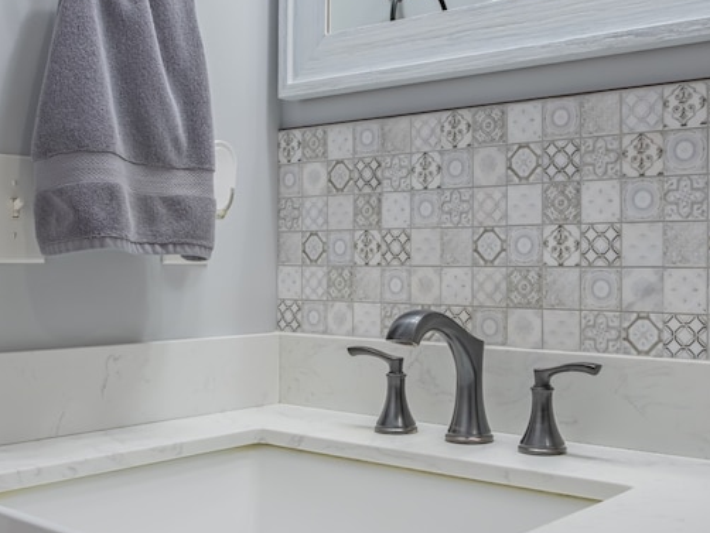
**Question:** Give me a length estimate for the faucet handle at (545, 410). [feet] Format: JSON
**Answer:** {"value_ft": 0.4}

**Question:** Looking at this picture, how long is the faucet at (463, 366) in feet? Format: JSON
**Answer:** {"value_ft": 0.5}

**Question:** Give me the depth of the faucet at (463, 366). [feet] Format: JSON
**Answer:** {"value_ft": 4.7}

**Question:** How much distance lies between the faucet handle at (545, 410) and the faucet at (463, 366), point to point in feet? Format: JSON
**Answer:** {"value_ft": 0.4}

**Question:** From this vantage point, how far off is the gray hand towel at (125, 115) in feet? Format: JSON
**Answer:** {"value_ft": 4.6}

